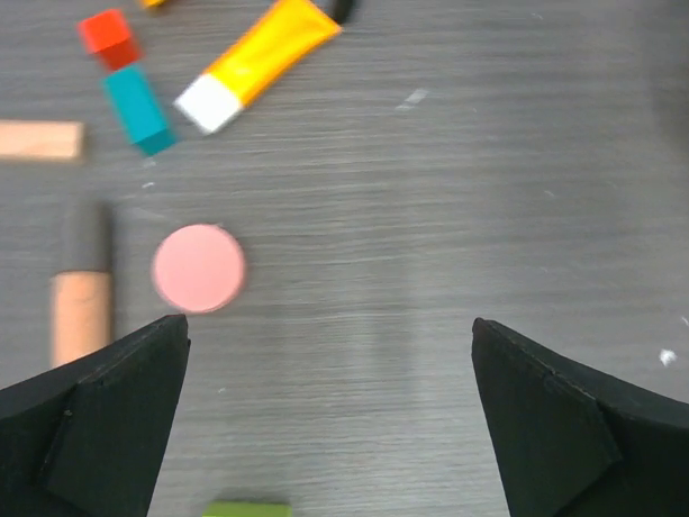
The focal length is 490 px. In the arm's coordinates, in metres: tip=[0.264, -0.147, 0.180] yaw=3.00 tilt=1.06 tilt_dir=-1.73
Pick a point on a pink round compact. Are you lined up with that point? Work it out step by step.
Pink round compact: pixel (199, 257)
Where the gripper would land if lowered straight down: (324, 349)
Offset right in the picture ≈ -0.079 m
Offset up in the picture ≈ 0.055 m
Picture right, in the arm's axes = (cos(yaw), sin(yaw)) = (cos(3.00), sin(3.00)) = (-0.990, 0.141)
Picture up, in the arm's axes = (-sin(yaw), cos(yaw)) = (-0.141, -0.990)
Move = offset right × picture right + offset up × picture up = -0.079 × (-0.990, 0.141) + 0.055 × (-0.141, -0.990) = (0.070, -0.066) m
Target = tip + move = (0.264, -0.147) + (0.070, -0.066) = (0.334, -0.213) m
Distance to move = √(0.070² + (-0.066)²) = 0.096 m
Lined up (within 0.02 m)? 0.096 ≥ 0.02, so no
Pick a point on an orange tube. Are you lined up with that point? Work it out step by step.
Orange tube: pixel (296, 27)
Where the gripper would land if lowered straight down: (324, 349)
Offset right in the picture ≈ -0.020 m
Offset up in the picture ≈ 0.217 m
Picture right, in the arm's axes = (cos(yaw), sin(yaw)) = (cos(3.00), sin(3.00)) = (-0.990, 0.141)
Picture up, in the arm's axes = (-sin(yaw), cos(yaw)) = (-0.141, -0.990)
Move = offset right × picture right + offset up × picture up = -0.020 × (-0.990, 0.141) + 0.217 × (-0.141, -0.990) = (-0.011, -0.218) m
Target = tip + move = (0.264, -0.147) + (-0.011, -0.218) = (0.253, -0.365) m
Distance to move = √((-0.011)² + (-0.218)²) = 0.218 m
Lined up (within 0.02 m)? 0.218 ≥ 0.02, so no
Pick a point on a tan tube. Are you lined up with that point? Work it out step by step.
Tan tube: pixel (80, 287)
Where the gripper would land if lowered straight down: (324, 349)
Offset right in the picture ≈ -0.147 m
Offset up in the picture ≈ 0.036 m
Picture right, in the arm's axes = (cos(yaw), sin(yaw)) = (cos(3.00), sin(3.00)) = (-0.990, 0.141)
Picture up, in the arm's axes = (-sin(yaw), cos(yaw)) = (-0.141, -0.990)
Move = offset right × picture right + offset up × picture up = -0.147 × (-0.990, 0.141) + 0.036 × (-0.141, -0.990) = (0.140, -0.056) m
Target = tip + move = (0.264, -0.147) + (0.140, -0.056) = (0.404, -0.203) m
Distance to move = √(0.140² + (-0.056)²) = 0.151 m
Lined up (within 0.02 m)? 0.151 ≥ 0.02, so no
